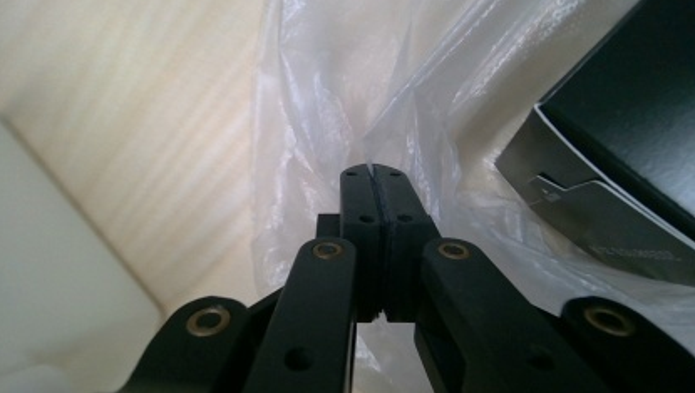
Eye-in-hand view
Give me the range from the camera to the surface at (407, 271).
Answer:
Measured from the camera, the surface at (407, 271) is 3 inches away.
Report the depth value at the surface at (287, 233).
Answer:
Measured from the camera, the surface at (287, 233) is 5 inches away.
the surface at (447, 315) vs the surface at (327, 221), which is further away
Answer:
Between the surface at (447, 315) and the surface at (327, 221), the object deeper in the scene is the surface at (327, 221).
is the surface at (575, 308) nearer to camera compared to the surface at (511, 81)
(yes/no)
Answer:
yes
